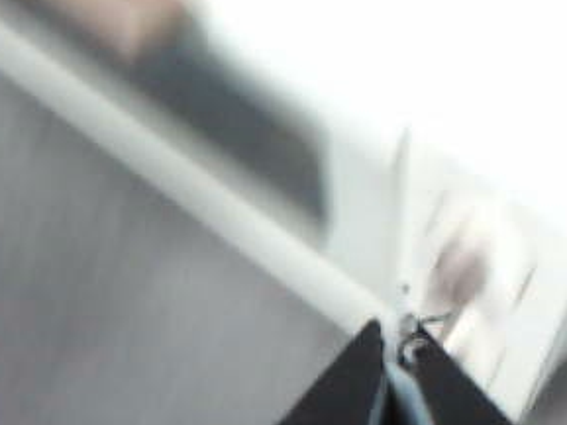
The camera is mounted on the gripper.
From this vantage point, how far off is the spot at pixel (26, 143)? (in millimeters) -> Close to 495 millimeters.
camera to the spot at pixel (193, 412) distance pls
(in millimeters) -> It's roughly 418 millimeters from the lens.
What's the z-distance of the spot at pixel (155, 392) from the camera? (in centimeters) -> Looks like 42.4 centimeters.
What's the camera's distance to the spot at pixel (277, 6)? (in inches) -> It's 10.5 inches away.
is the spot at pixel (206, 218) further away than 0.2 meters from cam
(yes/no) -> yes
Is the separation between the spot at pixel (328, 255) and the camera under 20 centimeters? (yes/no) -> no
